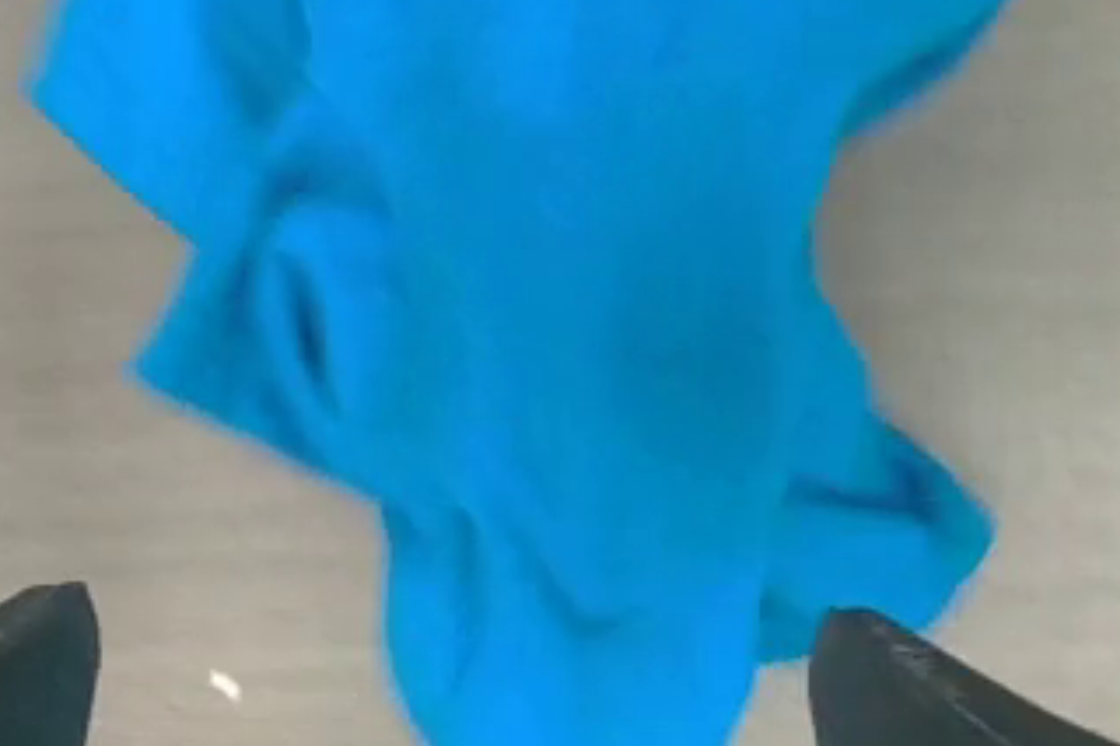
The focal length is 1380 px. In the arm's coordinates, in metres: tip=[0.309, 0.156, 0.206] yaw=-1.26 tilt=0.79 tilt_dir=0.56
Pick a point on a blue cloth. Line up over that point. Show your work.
Blue cloth: at (491, 1)
Where the gripper would land: (609, 493)
Offset right in the picture ≈ -0.020 m
Offset up in the picture ≈ 0.091 m
Picture right, in the arm's axes = (cos(yaw), sin(yaw)) = (cos(-1.26), sin(-1.26)) = (0.306, -0.952)
Picture up, in the arm's axes = (-sin(yaw), cos(yaw)) = (0.952, 0.306)
Move = offset right · picture right + offset up · picture up = -0.020 · (0.306, -0.952) + 0.091 · (0.952, 0.306) = (0.081, 0.047) m
Target = tip + move = (0.309, 0.156) + (0.081, 0.047) = (0.390, 0.203) m
Length of the move = √(0.081² + 0.047²) = 0.094 m
Lined up already (within 0.02 m)? 0.094 ≥ 0.02, so no
